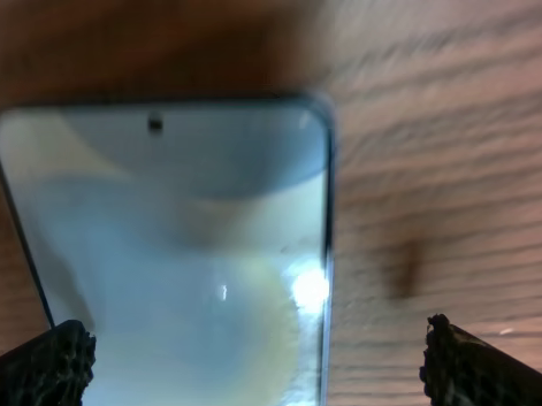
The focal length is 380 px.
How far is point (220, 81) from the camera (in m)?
0.083
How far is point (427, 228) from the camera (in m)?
0.098
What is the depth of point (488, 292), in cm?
10.7
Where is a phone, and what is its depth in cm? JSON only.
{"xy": [170, 191], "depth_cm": 9.0}
